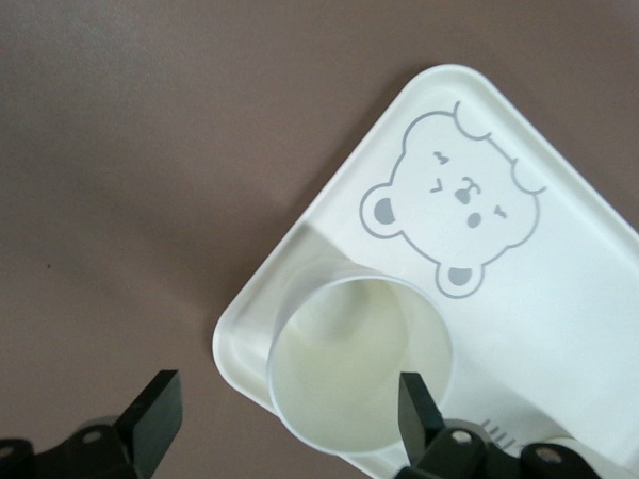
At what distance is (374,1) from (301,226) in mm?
128

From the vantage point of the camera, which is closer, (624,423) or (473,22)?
(473,22)

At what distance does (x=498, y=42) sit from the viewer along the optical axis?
23.7 cm

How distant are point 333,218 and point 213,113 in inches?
3.41

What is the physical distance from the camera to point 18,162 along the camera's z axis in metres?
0.210

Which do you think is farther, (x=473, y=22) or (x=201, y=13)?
(x=473, y=22)

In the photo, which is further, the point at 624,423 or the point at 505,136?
the point at 624,423

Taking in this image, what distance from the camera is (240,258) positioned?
234 mm

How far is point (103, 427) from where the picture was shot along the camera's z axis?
0.111 m

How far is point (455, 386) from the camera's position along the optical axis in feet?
0.868

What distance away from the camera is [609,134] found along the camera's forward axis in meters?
0.256

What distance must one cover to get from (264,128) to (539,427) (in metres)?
0.267

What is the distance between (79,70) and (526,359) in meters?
0.312

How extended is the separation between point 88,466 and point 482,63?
0.843 ft

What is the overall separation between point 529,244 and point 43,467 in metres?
0.259

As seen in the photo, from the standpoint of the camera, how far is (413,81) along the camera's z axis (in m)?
0.221

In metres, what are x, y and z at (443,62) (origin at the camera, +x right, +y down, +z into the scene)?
(0.070, -0.100, 0.234)

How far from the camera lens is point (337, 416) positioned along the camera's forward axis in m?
0.191

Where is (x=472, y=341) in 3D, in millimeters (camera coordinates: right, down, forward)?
(97, 65, 261)

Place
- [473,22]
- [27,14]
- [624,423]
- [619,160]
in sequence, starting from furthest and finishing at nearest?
[624,423], [619,160], [473,22], [27,14]

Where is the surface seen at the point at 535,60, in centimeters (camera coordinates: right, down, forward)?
(12.6, -10.5, 24.2)

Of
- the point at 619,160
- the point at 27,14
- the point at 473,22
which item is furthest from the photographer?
the point at 619,160

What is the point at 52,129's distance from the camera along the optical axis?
8.26 inches
